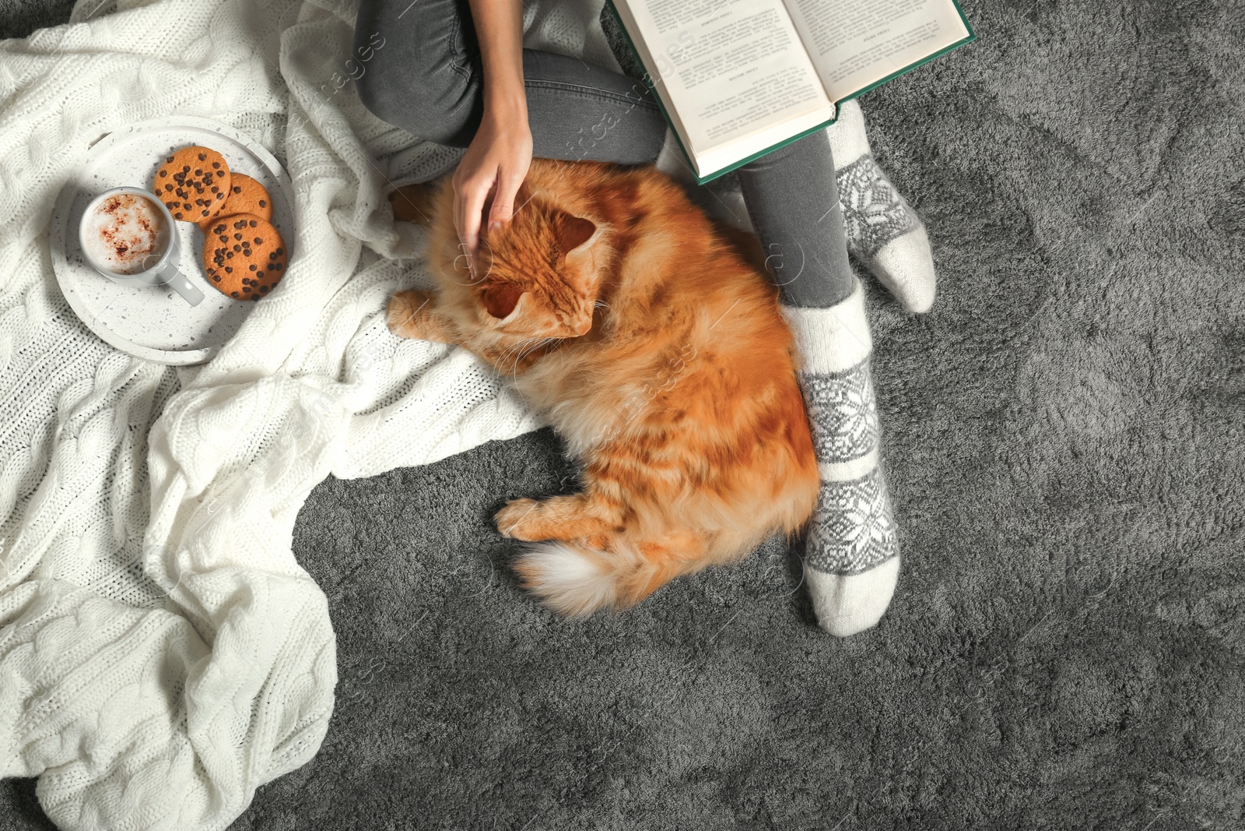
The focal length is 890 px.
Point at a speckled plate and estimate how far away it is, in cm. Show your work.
Location: (159, 305)
Edges: (135, 355), (187, 116)
Size in the image = sqrt((187 - 135)**2 + (355 - 116)**2) = 245 px
Actual size ~ 23.6 cm
Distance = focal length * actual size / size in the image = 890 * 23.6 / 245 = 85.7 cm
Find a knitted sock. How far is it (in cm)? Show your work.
Location: (844, 469)
Edges: (832, 307), (857, 631)
Size in the image = sqrt((857 - 832)**2 + (631 - 307)**2) = 325 px
Actual size ~ 32.6 cm
Distance = focal length * actual size / size in the image = 890 * 32.6 / 325 = 89.3 cm
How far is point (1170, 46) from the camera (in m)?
0.969
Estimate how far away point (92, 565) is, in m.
0.856
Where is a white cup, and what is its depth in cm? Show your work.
Location: (149, 262)
Edges: (86, 209), (202, 295)
Size in the image = sqrt((202 - 86)**2 + (295 - 209)**2) = 144 px
Actual size ~ 13.0 cm
Distance = focal length * actual size / size in the image = 890 * 13.0 / 144 = 80.3 cm
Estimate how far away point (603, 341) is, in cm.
80.2
